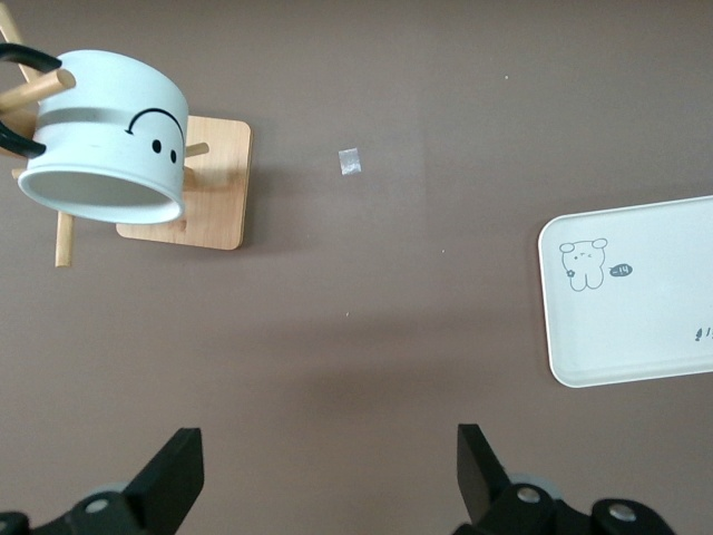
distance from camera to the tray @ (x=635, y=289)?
54.0 cm
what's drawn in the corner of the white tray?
a little cartoon animal
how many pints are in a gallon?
8 pints
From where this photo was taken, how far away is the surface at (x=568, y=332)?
54.7 cm
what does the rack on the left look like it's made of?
light wood
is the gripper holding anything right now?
no, it's empty
